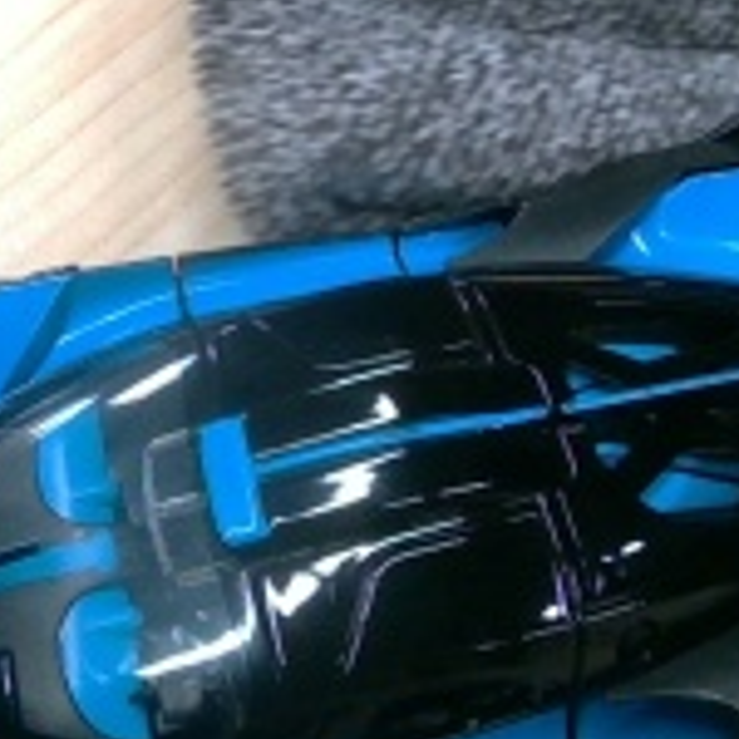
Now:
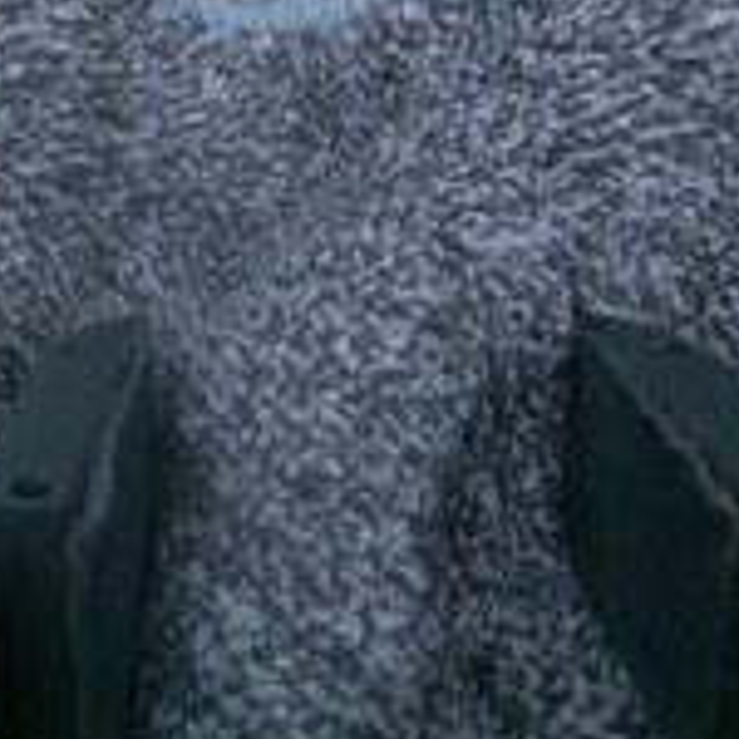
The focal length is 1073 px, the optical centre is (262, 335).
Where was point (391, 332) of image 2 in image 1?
out of view
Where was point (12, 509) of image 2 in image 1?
on the gripper
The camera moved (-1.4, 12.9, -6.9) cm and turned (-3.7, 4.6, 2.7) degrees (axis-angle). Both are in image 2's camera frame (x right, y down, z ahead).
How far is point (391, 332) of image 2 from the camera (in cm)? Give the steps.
Same point in image 1: out of view, so can't triangulate
Depth by eye ≈ 9.5 cm
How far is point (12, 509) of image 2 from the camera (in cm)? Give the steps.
Same point in image 1: it moves with the camera, so can't triangulate
Depth by eye ≈ 7.0 cm
